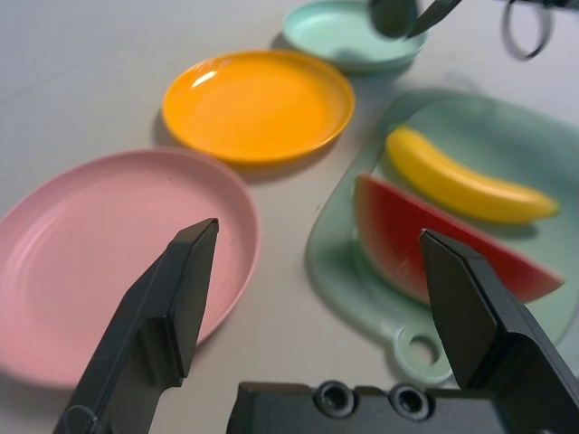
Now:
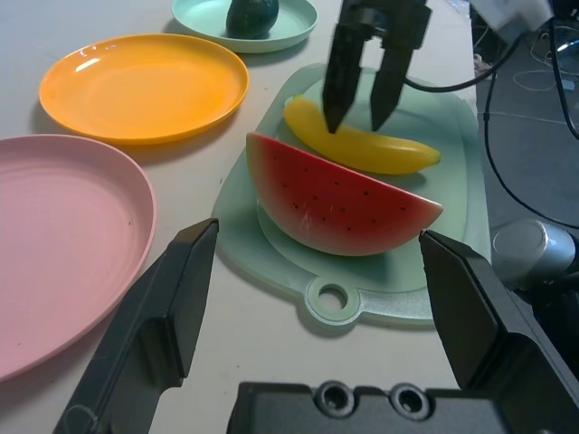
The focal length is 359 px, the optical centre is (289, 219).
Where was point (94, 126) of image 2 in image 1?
[206, 140]
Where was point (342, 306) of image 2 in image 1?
[433, 361]
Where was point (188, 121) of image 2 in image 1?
[291, 142]
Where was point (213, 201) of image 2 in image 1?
[310, 229]
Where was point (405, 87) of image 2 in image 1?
[521, 120]
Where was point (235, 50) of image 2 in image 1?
[341, 69]
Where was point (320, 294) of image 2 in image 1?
[411, 343]
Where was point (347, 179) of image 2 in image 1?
[457, 234]
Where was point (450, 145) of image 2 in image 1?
[571, 193]
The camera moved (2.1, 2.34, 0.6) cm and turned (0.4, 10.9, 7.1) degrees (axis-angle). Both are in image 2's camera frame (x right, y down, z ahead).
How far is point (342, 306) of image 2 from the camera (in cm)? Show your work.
In image 1: (433, 361)
Lens distortion: small
Without the rotation = (433, 361) rotated by (-0.4, -10.9, -7.1) degrees = (374, 342)
Disparity in y = 342 − 306 = 36 px
Pixels from centre = 342 − 219 = 123 px
Depth = (focal length × move down − pixels from centre × move ahead) / disparity = (359 × 2.34 − 123 × 0.6) / 36 = (840.06 − 73.8) / 36 = 766.26 / 36 = 21.3 cm
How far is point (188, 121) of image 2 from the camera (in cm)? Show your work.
In image 1: (291, 142)
Lens distortion: small
Without the rotation = (291, 142) rotated by (-0.4, -10.9, -7.1) degrees = (213, 148)
Disparity in y = 148 − 121 = 27 px
Pixels from centre = 148 − 219 = -71 px
Depth = (focal length × move down − pixels from centre × move ahead) / disparity = (359 × 2.34 − (-71) × 0.6) / 27 = (840.06 − (-42.6)) / 27 = 882.66 / 27 = 32.7 cm
